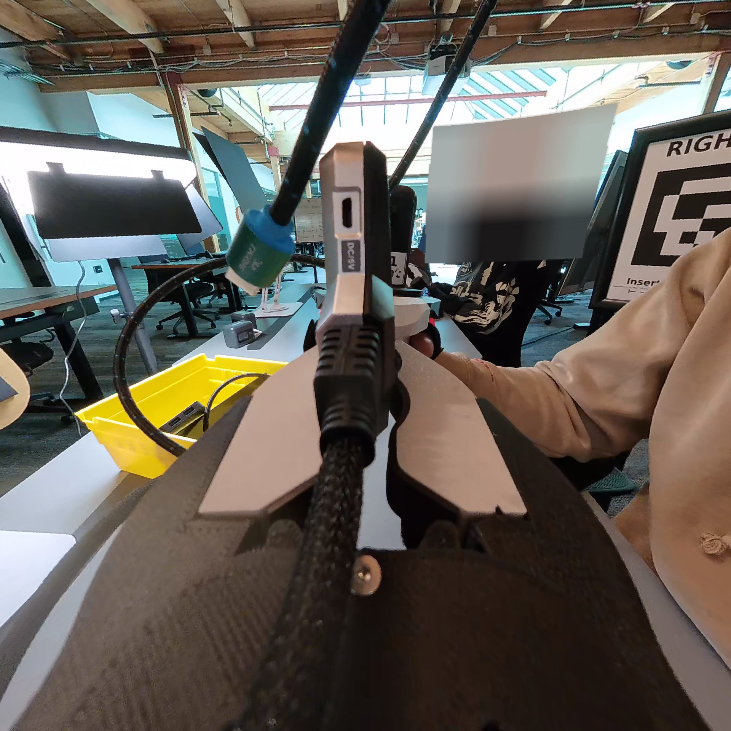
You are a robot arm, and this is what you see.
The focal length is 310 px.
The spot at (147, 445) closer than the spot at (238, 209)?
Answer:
yes
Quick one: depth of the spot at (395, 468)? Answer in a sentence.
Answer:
That's 7.2 centimetres.
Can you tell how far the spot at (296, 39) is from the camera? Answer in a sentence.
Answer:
It's 396.7 centimetres away.
